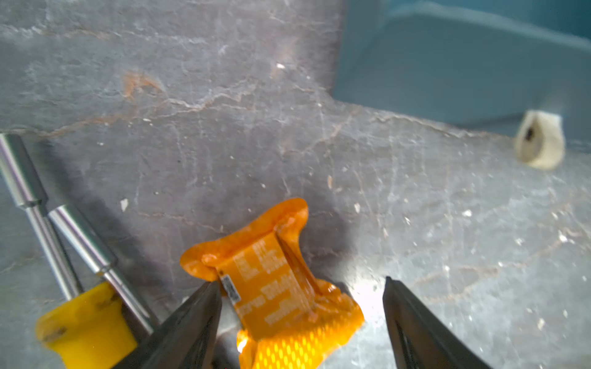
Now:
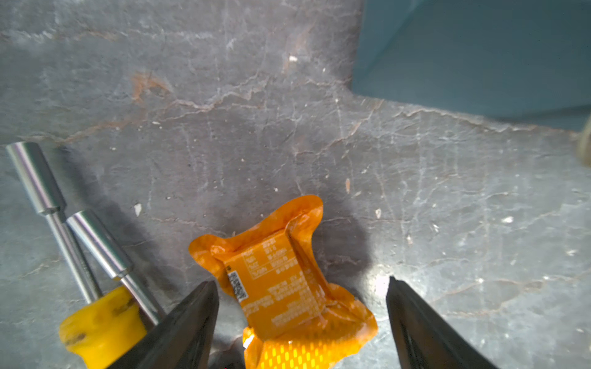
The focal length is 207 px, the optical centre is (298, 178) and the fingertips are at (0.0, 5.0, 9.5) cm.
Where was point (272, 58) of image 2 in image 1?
[261, 64]
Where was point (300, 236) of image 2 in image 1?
[288, 236]
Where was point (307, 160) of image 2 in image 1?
[292, 158]
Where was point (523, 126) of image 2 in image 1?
[476, 132]
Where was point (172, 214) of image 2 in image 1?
[159, 209]
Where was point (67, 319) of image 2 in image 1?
[45, 315]
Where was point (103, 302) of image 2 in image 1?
[86, 296]
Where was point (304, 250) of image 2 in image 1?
[292, 250]
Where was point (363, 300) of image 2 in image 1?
[349, 293]
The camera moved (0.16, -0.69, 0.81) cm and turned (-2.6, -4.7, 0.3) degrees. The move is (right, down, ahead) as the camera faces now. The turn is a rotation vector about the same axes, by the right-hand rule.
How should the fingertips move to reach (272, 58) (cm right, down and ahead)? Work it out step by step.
Match in image 1: (261, 64)
Lens distortion: small
Without the rotation = (261, 64) rotated by (2.6, 4.7, -0.3) degrees = (277, 53)
Shift in x = 277 - 272 = 5 px, too small to triangulate
Depth by eye ≈ 10.3 cm
Right of the camera ≈ -1.3 cm
Down from the camera ≈ -5.6 cm
From the fingertips = (right, down, depth) - fingertips = (-1.3, -5.6, 10.3) - (0.0, 5.0, 9.5) = (-1.3, -10.6, 0.8) cm
If I closed now, would that point be between the fingertips? no
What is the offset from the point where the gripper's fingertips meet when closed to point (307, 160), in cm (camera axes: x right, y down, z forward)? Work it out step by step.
Match in image 1: (292, 158)
Lens distortion: small
Without the rotation = (292, 158) rotated by (2.6, 4.7, -0.3) degrees = (309, 148)
Shift in y = 148 - 160 = -12 px
Pixels from centre = 148 - 178 = -30 px
Depth = (focal length × move down - pixels from centre × move ahead) / shift = (207 × (-0.69) - (-30) × 0.81) / (-12) = (-142.83 - (-24.3)) / (-12) = -118.53 / (-12) = 9.9 cm
Right of the camera = (x - centre x) × depth / focal length = (307 - 298) × 9.9 / 207 = 0.4 cm
Down from the camera = (y - centre y) × depth / focal length = (160 - 178) × 9.9 / 207 = -0.9 cm
From the fingertips = (right, down, depth) - fingertips = (0.4, -0.9, 9.9) - (0.0, 5.0, 9.5) = (0.4, -5.9, 0.4) cm
If I closed now, would that point be between the fingertips? no
